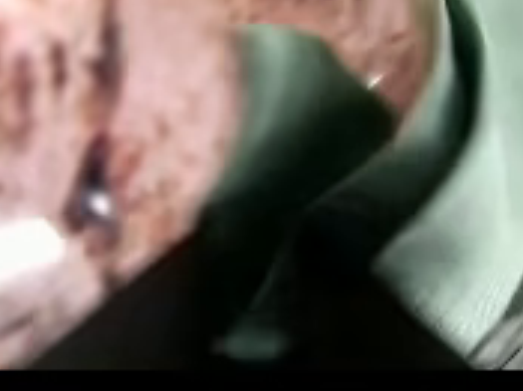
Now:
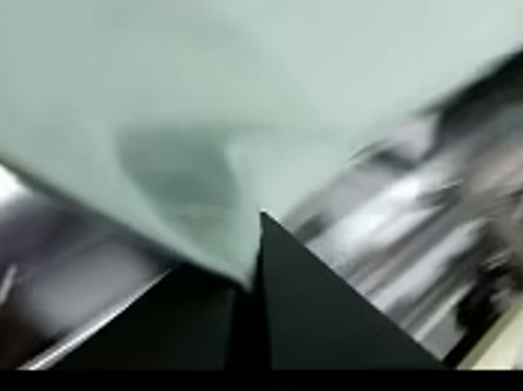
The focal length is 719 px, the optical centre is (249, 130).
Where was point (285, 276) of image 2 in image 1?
on the gripper
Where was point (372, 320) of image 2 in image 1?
on the gripper
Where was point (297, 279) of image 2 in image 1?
on the gripper
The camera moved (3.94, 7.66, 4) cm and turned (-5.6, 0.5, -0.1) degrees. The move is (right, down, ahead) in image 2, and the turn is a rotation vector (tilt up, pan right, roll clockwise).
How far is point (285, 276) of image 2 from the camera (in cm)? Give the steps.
Same point in image 1: it moves with the camera, so can't triangulate
Depth by eye ≈ 13.0 cm
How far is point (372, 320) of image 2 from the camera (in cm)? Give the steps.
Same point in image 1: it moves with the camera, so can't triangulate
Depth by eye ≈ 11.6 cm
